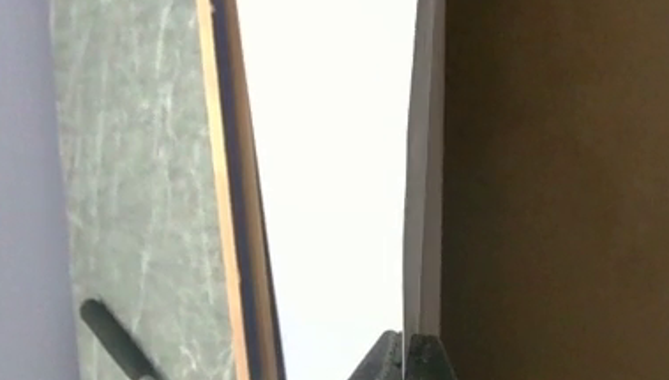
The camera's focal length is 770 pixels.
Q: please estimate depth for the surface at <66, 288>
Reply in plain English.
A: From the look of it, the surface at <66, 288> is 29.9 in from the camera.
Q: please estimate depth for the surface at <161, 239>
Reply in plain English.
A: From the look of it, the surface at <161, 239> is 21.4 in from the camera.
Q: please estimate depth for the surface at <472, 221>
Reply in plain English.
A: From the look of it, the surface at <472, 221> is 11.1 in from the camera.
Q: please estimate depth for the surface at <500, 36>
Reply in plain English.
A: From the look of it, the surface at <500, 36> is 10.3 in from the camera.
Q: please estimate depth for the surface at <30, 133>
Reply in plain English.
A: From the look of it, the surface at <30, 133> is 28.6 in from the camera.
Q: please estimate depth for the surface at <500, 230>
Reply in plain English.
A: From the look of it, the surface at <500, 230> is 10.6 in from the camera.
